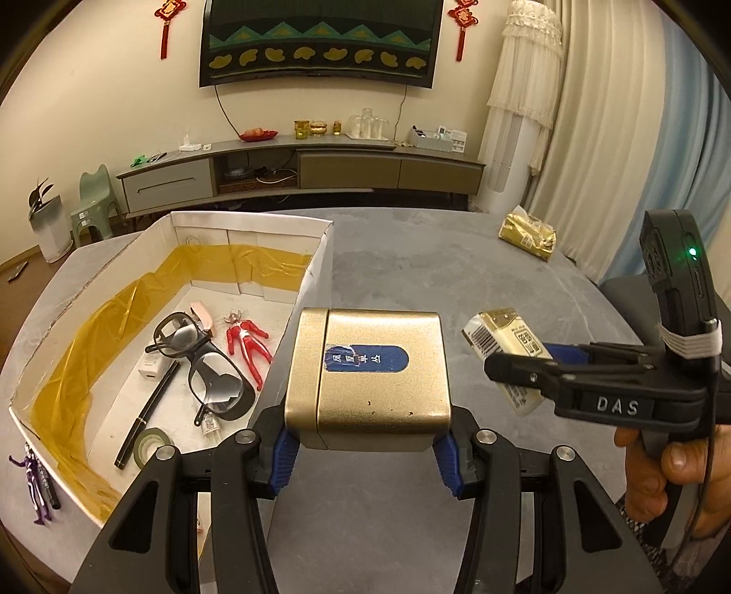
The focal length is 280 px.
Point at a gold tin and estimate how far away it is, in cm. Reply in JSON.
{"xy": [368, 379], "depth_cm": 8.4}
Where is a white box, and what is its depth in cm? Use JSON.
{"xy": [315, 278], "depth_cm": 22.2}
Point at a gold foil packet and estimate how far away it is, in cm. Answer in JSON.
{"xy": [527, 233], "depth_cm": 53.8}
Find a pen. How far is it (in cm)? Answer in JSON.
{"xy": [146, 413], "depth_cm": 20.6}
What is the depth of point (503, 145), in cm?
144.5
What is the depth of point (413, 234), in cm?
53.5
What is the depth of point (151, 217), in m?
1.424
